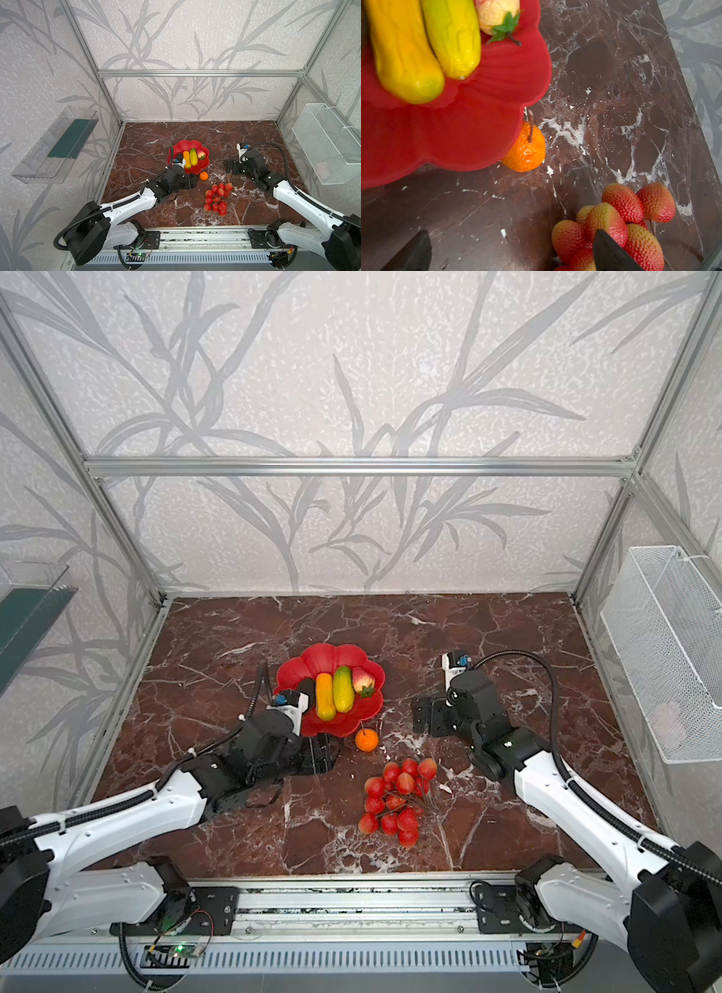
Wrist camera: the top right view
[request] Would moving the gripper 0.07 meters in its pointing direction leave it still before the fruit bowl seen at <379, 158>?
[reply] No.
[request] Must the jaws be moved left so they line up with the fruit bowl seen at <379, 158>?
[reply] Yes.
